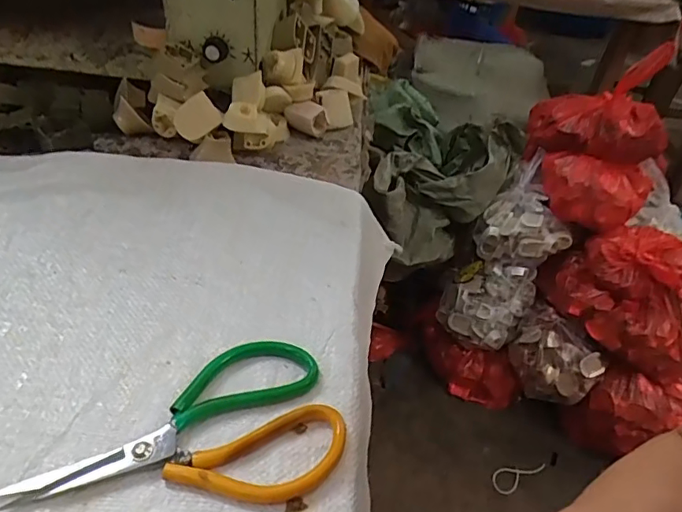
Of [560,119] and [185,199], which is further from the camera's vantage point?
[560,119]

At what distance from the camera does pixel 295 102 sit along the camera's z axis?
0.608m

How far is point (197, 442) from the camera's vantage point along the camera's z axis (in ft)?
1.078

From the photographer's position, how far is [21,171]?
20.23 inches

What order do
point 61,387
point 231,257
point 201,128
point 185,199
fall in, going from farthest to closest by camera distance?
1. point 201,128
2. point 185,199
3. point 231,257
4. point 61,387

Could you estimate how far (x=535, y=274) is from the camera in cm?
119.2

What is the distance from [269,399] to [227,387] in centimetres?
3.0

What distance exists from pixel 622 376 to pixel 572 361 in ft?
0.371

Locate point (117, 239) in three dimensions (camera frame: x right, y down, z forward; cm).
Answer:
(-19.6, -1.4, 46.5)

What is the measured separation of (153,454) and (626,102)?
1.180m

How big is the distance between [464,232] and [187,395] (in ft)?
3.186

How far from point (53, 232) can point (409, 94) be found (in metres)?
0.954

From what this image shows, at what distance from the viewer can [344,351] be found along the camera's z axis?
0.394m

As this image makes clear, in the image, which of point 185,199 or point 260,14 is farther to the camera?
point 260,14

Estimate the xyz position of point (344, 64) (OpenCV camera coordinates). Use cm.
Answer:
(0.5, -24.4, 67.5)

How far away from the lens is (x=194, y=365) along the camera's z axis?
0.374 metres

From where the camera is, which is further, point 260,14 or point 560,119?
point 560,119

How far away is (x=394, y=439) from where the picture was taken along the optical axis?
44.17 inches

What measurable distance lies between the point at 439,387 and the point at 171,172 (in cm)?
91.1

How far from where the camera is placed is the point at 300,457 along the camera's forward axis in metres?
0.329

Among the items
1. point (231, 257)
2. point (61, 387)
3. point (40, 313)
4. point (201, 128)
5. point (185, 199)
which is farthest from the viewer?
point (201, 128)

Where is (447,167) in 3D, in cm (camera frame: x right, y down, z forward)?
(23.3, -19.3, 115.4)

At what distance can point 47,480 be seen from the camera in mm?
301
